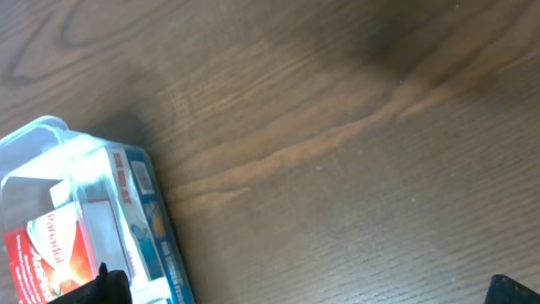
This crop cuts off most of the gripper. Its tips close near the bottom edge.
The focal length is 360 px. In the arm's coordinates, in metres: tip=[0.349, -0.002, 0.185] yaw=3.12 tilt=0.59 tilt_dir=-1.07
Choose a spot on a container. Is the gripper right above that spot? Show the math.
Container: at (56, 181)
Going straight down, the gripper lands at: (386, 233)
Offset right in the image ≈ -0.309 m
Offset up in the image ≈ 0.039 m
Image right, in the arm's axes = (cos(yaw), sin(yaw)) = (cos(3.12), sin(3.12)) = (-1.000, 0.022)
Image up, in the arm's axes = (-sin(yaw), cos(yaw)) = (-0.022, -1.000)
Move = offset right × image right + offset up × image up = -0.309 × (-1.000, 0.022) + 0.039 × (-0.022, -1.000) = (0.308, -0.046) m
Target = tip + move = (0.349, -0.002) + (0.308, -0.046) = (0.657, -0.048) m
Distance to move = √(0.308² + (-0.046)²) = 0.311 m
Lined up (within 0.02 m)? 0.311 ≥ 0.02, so no
